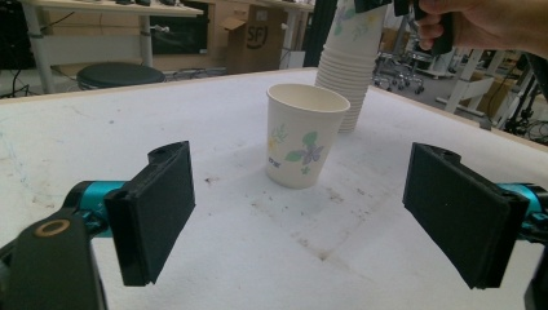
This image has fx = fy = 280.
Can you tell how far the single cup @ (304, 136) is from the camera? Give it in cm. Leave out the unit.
22.9

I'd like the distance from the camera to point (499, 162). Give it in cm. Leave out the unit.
39.1

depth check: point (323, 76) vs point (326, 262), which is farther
point (323, 76)

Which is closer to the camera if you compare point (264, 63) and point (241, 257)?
point (241, 257)

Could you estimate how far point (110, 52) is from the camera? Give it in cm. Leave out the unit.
171.1

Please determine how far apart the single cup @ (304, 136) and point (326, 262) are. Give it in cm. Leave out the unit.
9.7

